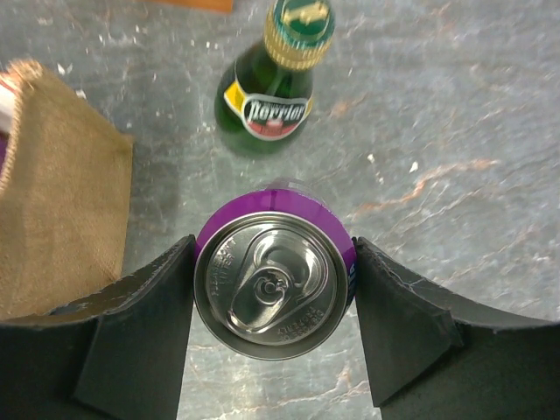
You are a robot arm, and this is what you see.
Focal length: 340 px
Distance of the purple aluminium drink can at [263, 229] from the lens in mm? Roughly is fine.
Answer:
116
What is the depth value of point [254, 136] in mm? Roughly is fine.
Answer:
215
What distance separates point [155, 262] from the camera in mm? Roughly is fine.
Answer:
113
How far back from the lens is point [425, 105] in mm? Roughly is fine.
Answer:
345
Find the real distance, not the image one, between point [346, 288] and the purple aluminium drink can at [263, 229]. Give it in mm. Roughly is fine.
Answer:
36
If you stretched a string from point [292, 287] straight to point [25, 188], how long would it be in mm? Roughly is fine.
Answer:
134
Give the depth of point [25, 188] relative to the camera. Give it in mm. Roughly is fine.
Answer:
158
